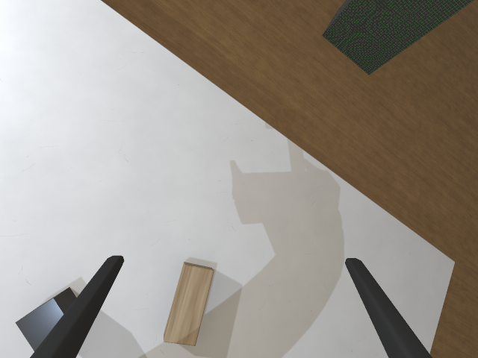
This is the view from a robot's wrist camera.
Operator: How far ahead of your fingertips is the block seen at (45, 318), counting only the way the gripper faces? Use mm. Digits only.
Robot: 89
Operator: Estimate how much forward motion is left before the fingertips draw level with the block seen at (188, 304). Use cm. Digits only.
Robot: 13.3
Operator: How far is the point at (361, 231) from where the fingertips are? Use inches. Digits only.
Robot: 15.6
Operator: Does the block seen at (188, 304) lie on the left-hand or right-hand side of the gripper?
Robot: left
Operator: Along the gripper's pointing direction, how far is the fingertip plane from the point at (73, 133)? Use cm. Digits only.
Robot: 24.3
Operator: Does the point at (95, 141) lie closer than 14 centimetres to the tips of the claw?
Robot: Nope
